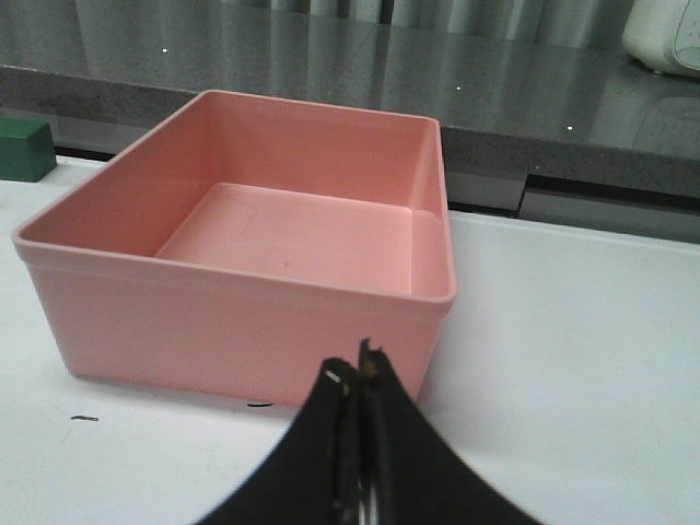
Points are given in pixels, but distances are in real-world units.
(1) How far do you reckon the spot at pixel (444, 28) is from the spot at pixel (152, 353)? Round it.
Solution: 98 centimetres
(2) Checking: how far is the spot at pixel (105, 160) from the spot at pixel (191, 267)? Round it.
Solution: 42 centimetres
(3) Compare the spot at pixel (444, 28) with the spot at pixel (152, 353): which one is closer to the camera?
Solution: the spot at pixel (152, 353)
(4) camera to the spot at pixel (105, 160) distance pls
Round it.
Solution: 63 centimetres
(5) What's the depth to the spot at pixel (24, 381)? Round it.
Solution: 33 centimetres
